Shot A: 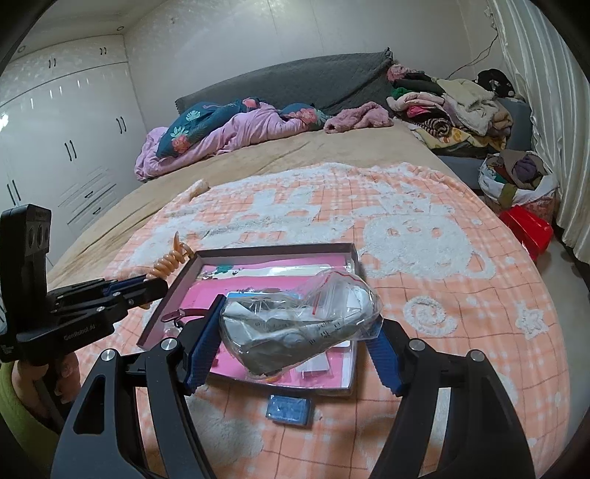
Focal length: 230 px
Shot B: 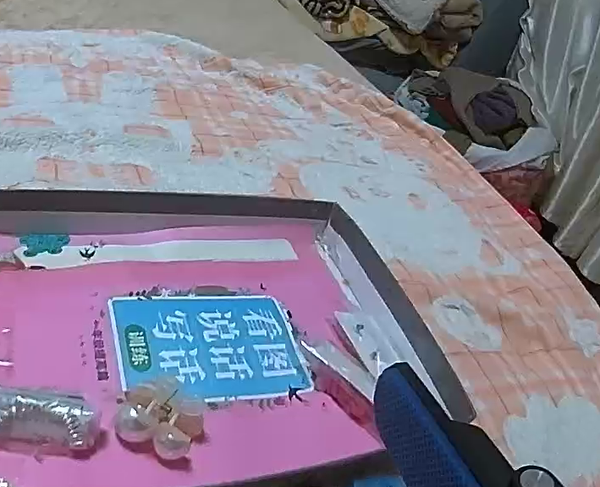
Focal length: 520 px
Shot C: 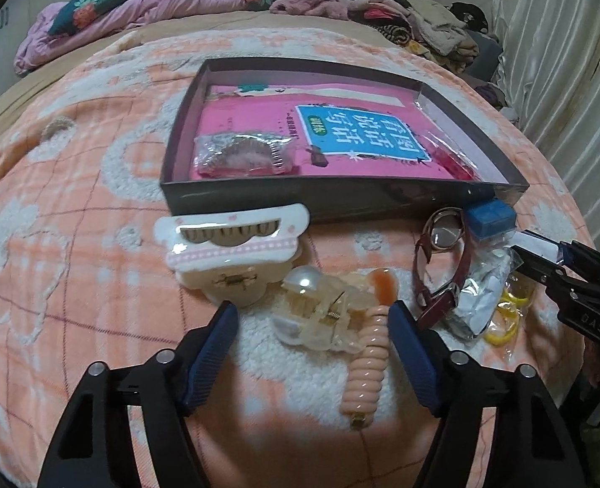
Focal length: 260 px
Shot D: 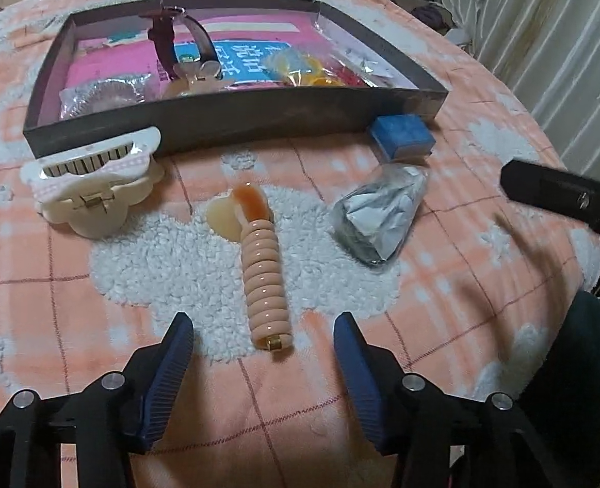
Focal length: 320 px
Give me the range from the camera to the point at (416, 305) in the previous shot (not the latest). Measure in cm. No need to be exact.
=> 14 cm.
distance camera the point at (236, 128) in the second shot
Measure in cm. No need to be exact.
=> 60 cm.
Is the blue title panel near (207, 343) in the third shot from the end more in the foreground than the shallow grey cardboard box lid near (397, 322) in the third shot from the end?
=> Yep.
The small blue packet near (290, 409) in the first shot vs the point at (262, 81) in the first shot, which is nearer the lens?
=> The small blue packet near (290, 409) in the first shot.
